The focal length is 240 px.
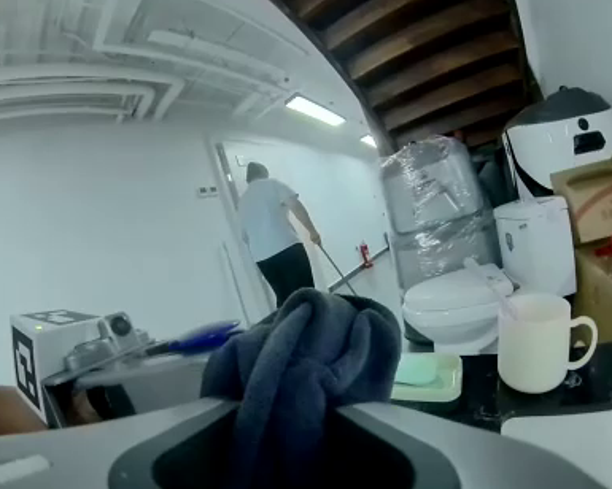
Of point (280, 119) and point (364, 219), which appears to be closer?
point (280, 119)

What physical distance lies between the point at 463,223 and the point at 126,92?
233.6 centimetres

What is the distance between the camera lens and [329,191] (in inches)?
146.55

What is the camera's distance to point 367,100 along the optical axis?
1781 millimetres

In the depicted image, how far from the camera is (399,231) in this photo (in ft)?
4.182

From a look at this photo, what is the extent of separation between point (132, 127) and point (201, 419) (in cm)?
236.8

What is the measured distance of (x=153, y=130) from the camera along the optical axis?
180.1 cm

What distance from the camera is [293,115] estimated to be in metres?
3.424

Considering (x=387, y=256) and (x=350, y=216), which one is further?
(x=387, y=256)

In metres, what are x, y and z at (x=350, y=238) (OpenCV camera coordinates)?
(0.720, -0.097, 3.893)

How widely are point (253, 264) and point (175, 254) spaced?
75.6cm

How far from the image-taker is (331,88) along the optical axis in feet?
9.062

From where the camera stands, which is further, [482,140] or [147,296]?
[482,140]

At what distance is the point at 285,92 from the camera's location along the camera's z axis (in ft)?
7.698

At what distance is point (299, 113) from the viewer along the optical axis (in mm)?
3516

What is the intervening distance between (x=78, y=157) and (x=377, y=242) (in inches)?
182.21

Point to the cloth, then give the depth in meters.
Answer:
(299, 353), 0.095 meters

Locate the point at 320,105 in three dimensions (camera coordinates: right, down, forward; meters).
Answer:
(0.183, -1.665, 2.731)
